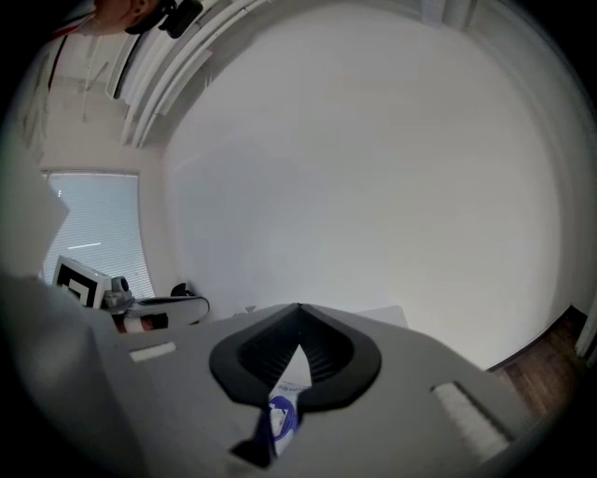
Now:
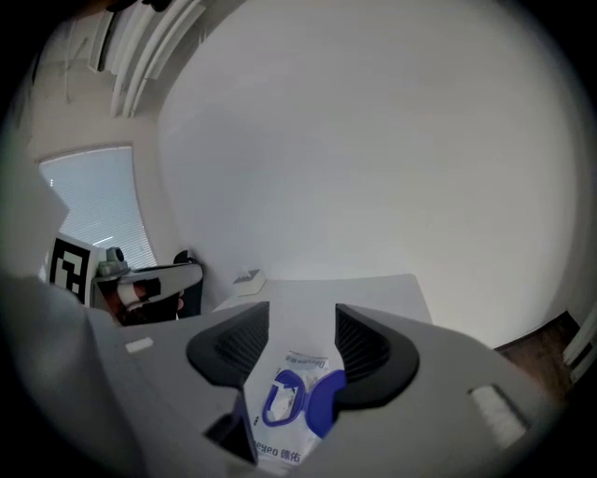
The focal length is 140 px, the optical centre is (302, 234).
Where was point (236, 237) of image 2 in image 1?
[234, 275]
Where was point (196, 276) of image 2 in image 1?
[202, 312]
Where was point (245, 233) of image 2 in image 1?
[243, 272]
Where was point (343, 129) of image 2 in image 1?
[327, 182]
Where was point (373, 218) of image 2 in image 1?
[357, 258]
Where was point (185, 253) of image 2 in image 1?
[183, 286]
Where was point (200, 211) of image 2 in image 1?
[200, 247]
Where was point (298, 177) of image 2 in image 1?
[290, 224]
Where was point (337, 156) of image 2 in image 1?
[322, 206]
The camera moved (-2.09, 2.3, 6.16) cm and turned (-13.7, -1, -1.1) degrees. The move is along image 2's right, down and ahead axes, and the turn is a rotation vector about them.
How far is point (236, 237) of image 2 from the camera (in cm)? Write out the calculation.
In image 1: (234, 275)
Lens distortion: small
Without the rotation = (234, 275) rotated by (13.7, 1, 1.1) degrees = (239, 239)
Parallax in x = 239 - 236 = 3 px, too small to triangulate
Depth by eye ≈ 67.1 cm
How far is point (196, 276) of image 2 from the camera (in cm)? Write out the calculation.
In image 1: (202, 312)
Lens distortion: too large to triangulate
Depth by eye ≈ 16.1 cm
